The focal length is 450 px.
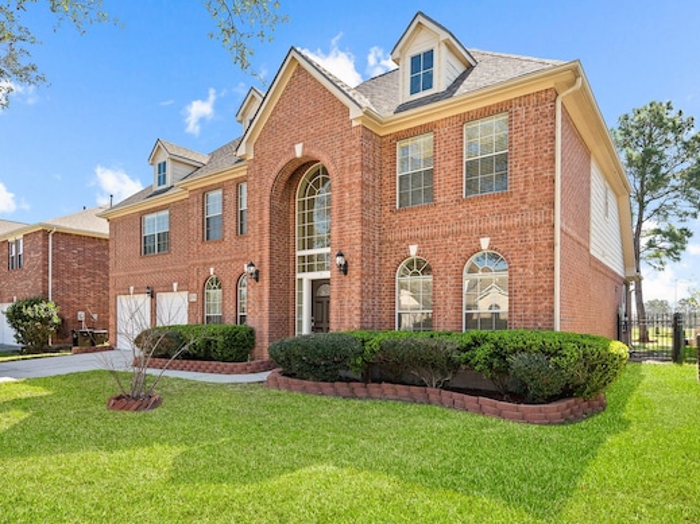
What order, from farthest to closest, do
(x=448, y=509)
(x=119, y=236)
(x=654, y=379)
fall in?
1. (x=119, y=236)
2. (x=654, y=379)
3. (x=448, y=509)

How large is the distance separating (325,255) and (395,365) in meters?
4.38

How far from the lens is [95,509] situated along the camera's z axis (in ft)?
11.9

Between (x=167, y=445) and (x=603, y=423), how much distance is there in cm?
594

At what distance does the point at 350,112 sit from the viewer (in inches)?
422

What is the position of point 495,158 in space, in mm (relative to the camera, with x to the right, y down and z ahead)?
(3082, -2215, 9852)

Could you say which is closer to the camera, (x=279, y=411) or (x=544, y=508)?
(x=544, y=508)

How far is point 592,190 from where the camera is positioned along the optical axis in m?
12.8

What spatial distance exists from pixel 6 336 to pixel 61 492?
25.3 m

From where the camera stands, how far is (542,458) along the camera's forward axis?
16.7 feet

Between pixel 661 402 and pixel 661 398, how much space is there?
16.4 inches

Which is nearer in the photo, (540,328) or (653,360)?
(540,328)

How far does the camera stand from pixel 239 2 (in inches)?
241

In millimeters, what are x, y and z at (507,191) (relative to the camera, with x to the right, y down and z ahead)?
(3248, -1455, 9595)

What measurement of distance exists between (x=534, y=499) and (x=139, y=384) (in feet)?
20.3

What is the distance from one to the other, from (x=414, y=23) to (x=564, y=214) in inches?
225

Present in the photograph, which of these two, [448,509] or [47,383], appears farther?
[47,383]

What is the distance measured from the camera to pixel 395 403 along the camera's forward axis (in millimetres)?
7862

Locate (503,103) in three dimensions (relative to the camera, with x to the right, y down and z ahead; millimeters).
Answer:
(3191, -3327, 9672)

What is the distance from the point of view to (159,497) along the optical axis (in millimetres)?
3868

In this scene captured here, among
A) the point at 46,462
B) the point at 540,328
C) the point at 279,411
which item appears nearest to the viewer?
the point at 46,462

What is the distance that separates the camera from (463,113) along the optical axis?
10150 mm

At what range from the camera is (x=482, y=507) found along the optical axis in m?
3.86
